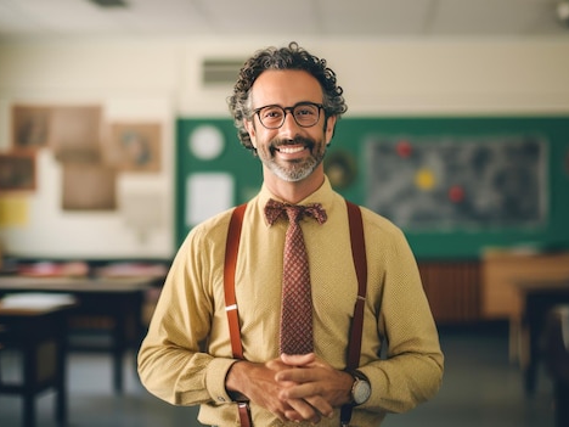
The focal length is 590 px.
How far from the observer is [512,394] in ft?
12.8

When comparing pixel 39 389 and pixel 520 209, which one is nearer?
pixel 39 389

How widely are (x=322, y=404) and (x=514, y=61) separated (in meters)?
5.67

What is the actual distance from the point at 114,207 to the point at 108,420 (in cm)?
294

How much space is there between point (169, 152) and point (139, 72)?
889 mm

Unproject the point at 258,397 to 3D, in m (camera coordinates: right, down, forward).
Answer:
(-0.05, 0.36, 1.17)

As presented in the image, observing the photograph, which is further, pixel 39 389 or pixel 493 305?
pixel 493 305

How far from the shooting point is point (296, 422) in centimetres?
123

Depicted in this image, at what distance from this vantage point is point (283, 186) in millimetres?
1324

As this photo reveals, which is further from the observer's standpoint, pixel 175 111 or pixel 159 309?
pixel 175 111

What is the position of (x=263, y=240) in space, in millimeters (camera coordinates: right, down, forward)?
(-48, 60, 1315)

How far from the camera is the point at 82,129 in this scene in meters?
6.01

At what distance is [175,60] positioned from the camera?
6039 millimetres

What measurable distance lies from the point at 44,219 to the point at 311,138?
5.44 metres

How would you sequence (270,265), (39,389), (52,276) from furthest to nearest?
1. (52,276)
2. (39,389)
3. (270,265)

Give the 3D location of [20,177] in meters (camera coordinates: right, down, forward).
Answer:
(-2.71, -0.37, 6.07)

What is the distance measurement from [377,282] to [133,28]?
5.09m

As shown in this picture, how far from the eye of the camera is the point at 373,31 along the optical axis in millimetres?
5721

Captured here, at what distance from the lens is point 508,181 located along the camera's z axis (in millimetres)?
5998

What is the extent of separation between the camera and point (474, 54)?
597 centimetres

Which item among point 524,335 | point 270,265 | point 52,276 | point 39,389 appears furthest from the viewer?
point 52,276

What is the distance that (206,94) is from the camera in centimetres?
601

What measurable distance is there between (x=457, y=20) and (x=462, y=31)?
13.6 inches
